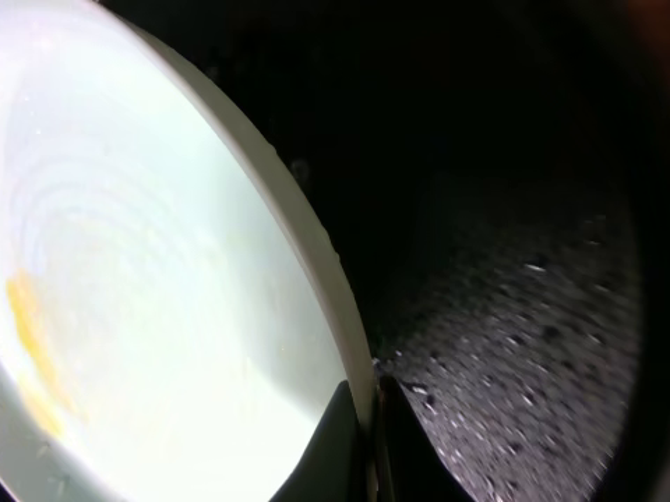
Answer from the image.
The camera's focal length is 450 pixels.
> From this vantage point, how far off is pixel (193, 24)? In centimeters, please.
21.2
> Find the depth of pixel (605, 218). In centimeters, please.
15.7
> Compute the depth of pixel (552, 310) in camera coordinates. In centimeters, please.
16.4
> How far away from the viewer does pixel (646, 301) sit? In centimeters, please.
15.3
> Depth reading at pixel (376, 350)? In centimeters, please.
18.9
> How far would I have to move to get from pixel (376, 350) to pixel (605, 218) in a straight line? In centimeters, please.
10.1
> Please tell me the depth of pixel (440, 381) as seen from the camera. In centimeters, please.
18.0
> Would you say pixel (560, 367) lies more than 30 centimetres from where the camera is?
no
